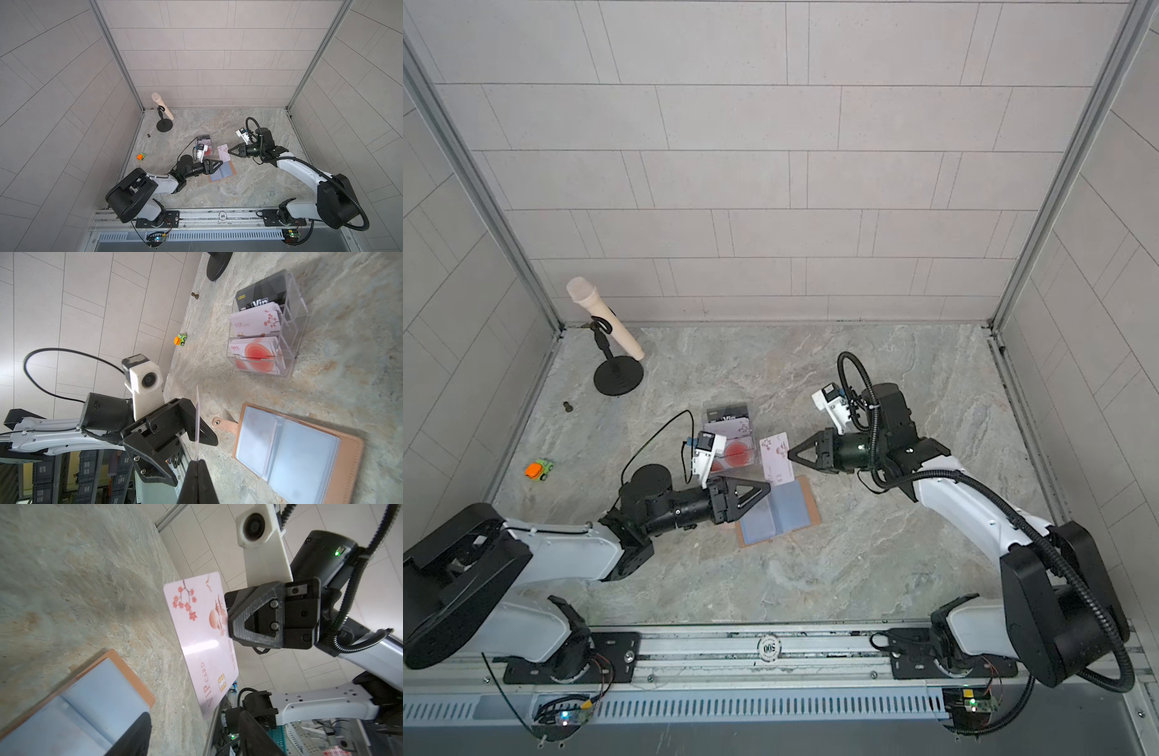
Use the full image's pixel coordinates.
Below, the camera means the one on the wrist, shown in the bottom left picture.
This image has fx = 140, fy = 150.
<question>how far forward along the tool axis is the card seen at [198, 644] relative to the finger tips
Use cm. Round it.</question>
<answer>2 cm</answer>
<question>Please state the horizontal and vertical adjustment that aligns the gripper's axis with the card seen at [198, 644]. Use cm. Round it.</question>
<answer>0 cm to the right, 4 cm up</answer>
